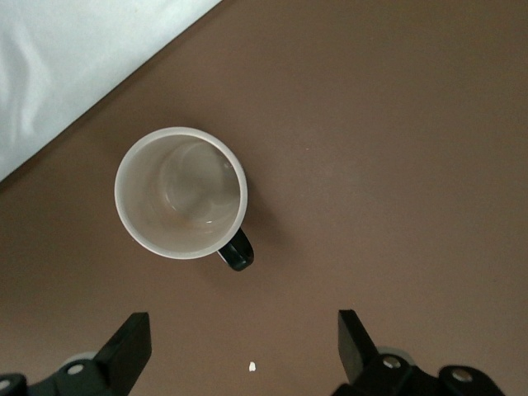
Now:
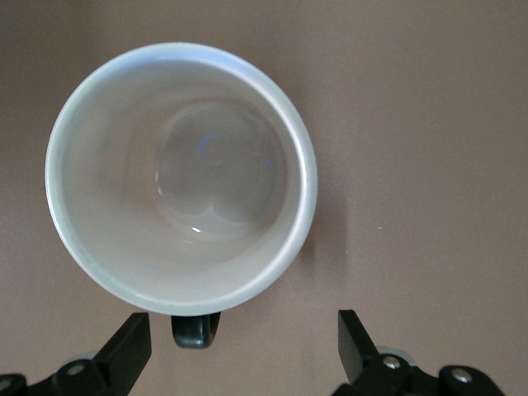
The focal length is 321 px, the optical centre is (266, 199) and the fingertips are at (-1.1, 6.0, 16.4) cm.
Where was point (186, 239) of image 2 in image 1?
[206, 230]
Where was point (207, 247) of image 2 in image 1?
[220, 227]
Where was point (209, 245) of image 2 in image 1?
[221, 225]
